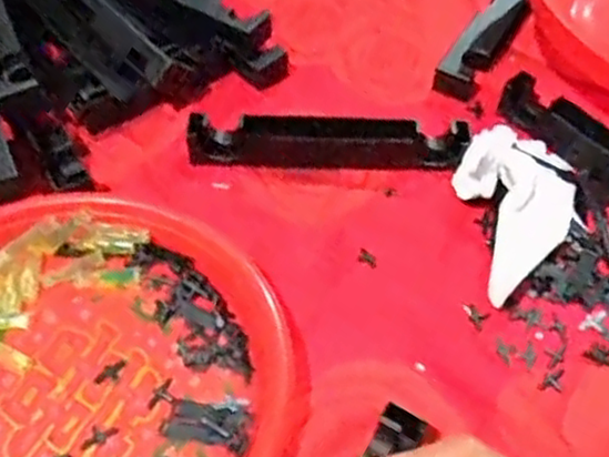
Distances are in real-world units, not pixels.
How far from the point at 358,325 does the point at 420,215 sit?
0.10 m

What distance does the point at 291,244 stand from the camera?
0.50 metres

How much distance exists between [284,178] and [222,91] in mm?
97

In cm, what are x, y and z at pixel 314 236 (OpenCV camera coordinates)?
(0.7, 0.5, 50.9)

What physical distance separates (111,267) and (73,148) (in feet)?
0.37

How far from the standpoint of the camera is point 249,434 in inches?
17.01

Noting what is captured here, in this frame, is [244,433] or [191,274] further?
[191,274]

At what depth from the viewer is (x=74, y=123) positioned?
568mm

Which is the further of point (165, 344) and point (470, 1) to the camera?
point (470, 1)

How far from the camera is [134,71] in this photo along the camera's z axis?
0.58 meters

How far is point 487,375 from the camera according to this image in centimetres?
45.7

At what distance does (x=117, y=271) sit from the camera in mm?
497

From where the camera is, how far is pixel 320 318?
47.4 cm

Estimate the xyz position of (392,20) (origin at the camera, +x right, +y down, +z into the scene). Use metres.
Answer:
(0.074, -0.175, 0.650)

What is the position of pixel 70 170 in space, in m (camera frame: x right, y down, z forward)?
(-0.161, -0.040, 0.539)

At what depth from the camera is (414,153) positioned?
55.0 centimetres

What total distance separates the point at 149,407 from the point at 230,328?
0.218ft

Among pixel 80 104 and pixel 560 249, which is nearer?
pixel 560 249

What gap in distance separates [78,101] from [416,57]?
0.27 metres

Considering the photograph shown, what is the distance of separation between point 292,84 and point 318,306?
206 mm

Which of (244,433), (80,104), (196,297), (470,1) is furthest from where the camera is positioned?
(470,1)

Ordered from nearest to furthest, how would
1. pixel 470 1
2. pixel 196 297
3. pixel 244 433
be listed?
pixel 244 433 → pixel 196 297 → pixel 470 1

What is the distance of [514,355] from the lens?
467 millimetres
